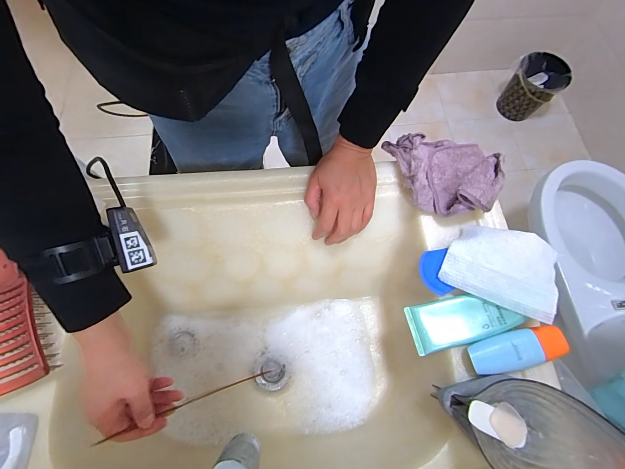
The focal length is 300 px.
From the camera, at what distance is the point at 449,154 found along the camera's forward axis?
17.54 inches

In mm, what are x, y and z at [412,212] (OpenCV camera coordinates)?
(149, -32, 447)

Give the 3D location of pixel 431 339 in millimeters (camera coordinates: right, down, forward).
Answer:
(153, 135, 385)

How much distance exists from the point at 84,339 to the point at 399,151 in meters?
0.443

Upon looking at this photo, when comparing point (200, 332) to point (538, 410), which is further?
point (200, 332)

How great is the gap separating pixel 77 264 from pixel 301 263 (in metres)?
0.287

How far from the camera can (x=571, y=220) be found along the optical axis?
3.633 feet

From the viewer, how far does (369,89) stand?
0.374 meters

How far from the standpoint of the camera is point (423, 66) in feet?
1.106

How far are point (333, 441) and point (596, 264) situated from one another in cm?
109.4

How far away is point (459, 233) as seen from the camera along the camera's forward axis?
42.5 centimetres

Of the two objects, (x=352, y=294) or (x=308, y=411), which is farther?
(x=352, y=294)

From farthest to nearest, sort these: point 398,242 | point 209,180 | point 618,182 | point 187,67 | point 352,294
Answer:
point 618,182, point 352,294, point 398,242, point 209,180, point 187,67

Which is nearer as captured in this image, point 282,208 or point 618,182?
point 282,208

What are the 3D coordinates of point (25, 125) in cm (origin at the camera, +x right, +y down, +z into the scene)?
(-25.0, -9.4, 26.2)

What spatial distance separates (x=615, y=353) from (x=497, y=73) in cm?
147.0

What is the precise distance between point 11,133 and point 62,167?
0.143 ft

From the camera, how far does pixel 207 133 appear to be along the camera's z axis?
49.6cm

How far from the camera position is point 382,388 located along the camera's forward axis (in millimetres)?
483

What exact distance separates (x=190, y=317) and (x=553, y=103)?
1781mm

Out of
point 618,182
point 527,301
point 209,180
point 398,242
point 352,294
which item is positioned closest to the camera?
point 527,301

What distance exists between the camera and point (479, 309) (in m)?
0.375

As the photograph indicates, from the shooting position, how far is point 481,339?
364mm
